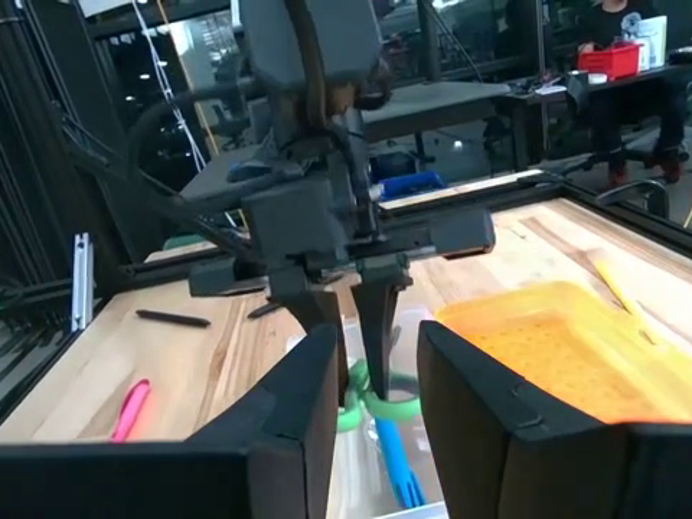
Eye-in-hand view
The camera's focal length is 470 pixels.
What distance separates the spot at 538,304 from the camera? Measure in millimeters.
about 439 millimeters
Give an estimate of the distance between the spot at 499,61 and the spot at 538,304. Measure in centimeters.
about 344.4 centimeters
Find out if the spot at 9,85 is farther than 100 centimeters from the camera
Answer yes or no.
no
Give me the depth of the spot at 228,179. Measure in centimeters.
about 108.8 centimeters
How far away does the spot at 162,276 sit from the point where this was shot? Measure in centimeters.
about 74.4 centimeters
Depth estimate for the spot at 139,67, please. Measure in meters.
about 3.397 meters
